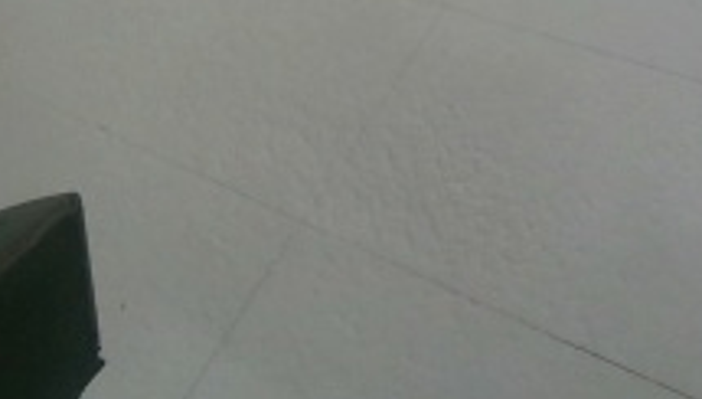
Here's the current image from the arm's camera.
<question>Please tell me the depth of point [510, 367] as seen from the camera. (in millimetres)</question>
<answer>179 millimetres</answer>
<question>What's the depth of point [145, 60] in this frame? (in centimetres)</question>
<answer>25 centimetres</answer>
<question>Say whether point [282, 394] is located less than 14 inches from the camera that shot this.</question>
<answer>yes</answer>
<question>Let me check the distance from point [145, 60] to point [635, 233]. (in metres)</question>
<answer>0.17 metres</answer>
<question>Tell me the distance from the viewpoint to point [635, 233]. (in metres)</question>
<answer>0.19 metres</answer>
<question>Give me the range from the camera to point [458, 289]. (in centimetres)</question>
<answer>19 centimetres</answer>
